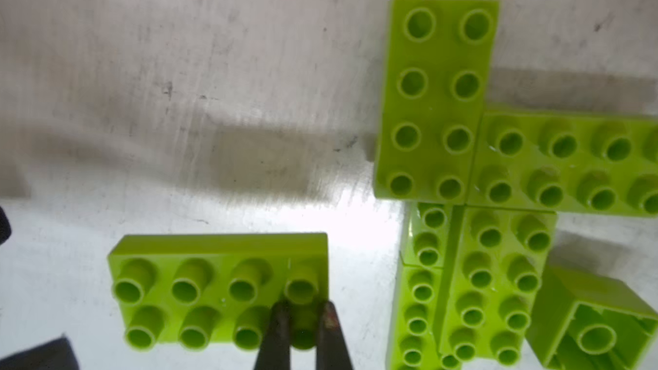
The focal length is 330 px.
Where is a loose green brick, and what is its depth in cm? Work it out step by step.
Position in the image: (217, 293)
Endpoints: (217, 234), (219, 342)
Apparent size = sqrt((219 - 217)^2 + (342 - 234)^2) = 108 px
Actual size: about 3.4 cm
Depth = focal length * actual size / apparent size = 330 * 3.4 / 108 = 10.4 cm
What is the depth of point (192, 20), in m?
0.126
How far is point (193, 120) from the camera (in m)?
0.136
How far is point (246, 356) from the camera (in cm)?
16.7
